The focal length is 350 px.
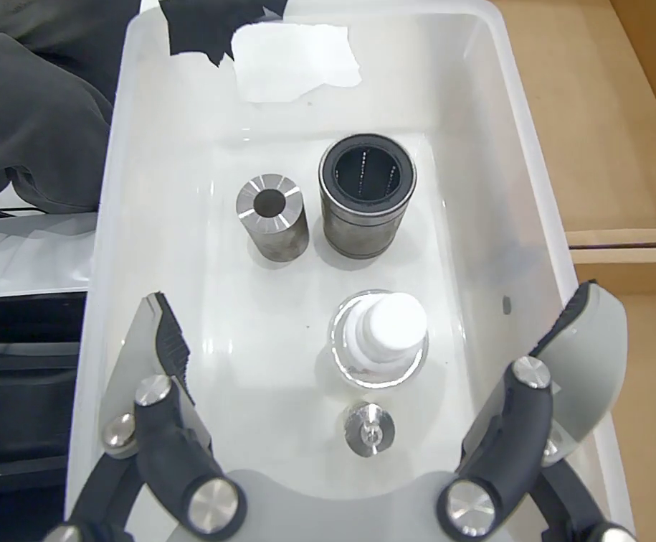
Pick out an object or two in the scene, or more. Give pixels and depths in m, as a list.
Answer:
- bin [340,3]: 0.177 m

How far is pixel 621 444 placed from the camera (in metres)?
0.19

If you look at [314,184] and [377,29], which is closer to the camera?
[377,29]

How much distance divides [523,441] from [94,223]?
1.972 feet

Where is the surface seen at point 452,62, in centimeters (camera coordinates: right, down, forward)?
(7.7, -13.1, 20.5)

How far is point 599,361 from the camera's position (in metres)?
0.08

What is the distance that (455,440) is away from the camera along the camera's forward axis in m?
0.20

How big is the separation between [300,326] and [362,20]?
0.18 meters

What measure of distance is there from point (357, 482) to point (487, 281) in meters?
0.14

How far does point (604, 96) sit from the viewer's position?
268 mm

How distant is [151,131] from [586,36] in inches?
15.02

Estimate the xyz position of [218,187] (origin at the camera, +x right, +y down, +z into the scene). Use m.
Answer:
(-0.082, -0.062, 0.259)

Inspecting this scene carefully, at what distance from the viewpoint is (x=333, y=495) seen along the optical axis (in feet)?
0.65

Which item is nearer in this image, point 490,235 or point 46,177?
point 490,235

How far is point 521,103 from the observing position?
0.16m

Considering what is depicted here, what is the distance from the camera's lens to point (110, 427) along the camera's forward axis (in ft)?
0.28

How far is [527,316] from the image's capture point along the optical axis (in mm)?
154

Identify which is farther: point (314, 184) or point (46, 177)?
point (46, 177)
